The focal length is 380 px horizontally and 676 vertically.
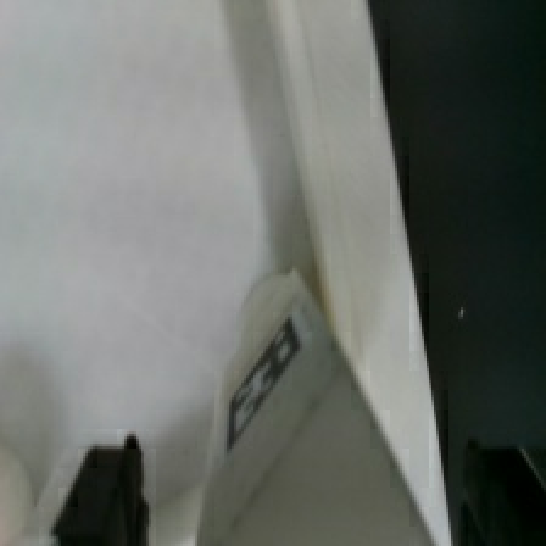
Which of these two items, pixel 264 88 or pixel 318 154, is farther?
pixel 264 88

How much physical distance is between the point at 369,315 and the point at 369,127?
1.34 inches

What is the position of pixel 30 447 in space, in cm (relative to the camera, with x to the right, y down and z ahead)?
(-9.1, 3.7, 14.3)

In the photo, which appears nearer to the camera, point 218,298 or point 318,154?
point 318,154

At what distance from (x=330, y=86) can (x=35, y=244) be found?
0.357 ft

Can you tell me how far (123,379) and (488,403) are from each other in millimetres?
147

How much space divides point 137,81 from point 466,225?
13.0 cm

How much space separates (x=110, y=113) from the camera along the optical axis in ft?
0.46

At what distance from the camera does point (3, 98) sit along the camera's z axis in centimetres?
13.5

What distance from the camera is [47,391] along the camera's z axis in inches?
5.60

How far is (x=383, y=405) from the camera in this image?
0.13 m

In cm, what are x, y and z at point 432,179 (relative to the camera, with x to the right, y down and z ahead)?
(6.1, -2.0, 15.2)

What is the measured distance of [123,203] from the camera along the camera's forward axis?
0.463ft

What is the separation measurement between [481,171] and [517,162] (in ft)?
0.05

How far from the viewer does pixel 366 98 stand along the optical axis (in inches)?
4.79

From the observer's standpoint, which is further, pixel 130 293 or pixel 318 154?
pixel 130 293

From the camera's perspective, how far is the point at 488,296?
15.8 cm

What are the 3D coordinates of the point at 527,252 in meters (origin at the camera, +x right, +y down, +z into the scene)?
(0.103, -0.004, 0.158)

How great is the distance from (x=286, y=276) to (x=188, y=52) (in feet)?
0.19

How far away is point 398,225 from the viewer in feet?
0.41

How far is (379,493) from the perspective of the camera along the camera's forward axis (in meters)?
0.06
